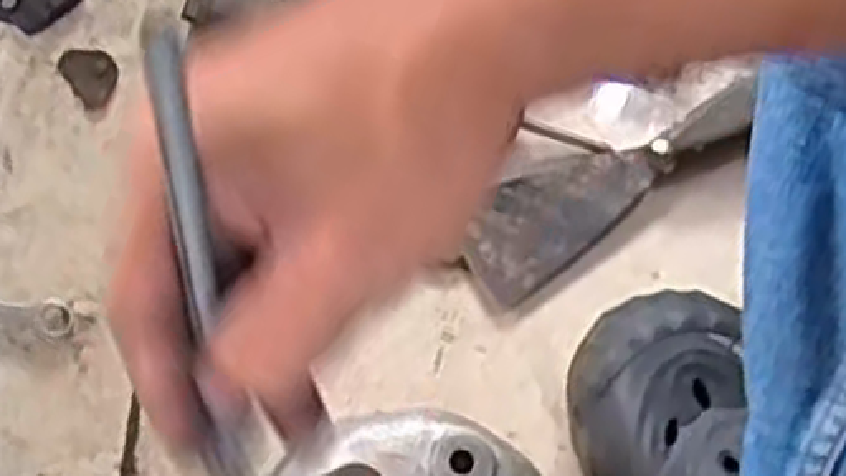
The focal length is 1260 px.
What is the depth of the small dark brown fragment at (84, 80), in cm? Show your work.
Edges: (89, 49), (89, 113)
Actual span ≈ 3.4 cm
Apparent span = 113 − 49 = 64 px
Depth = focal length × actual span ÷ apparent span = 1260 × 3.4 ÷ 64 = 66.9 cm
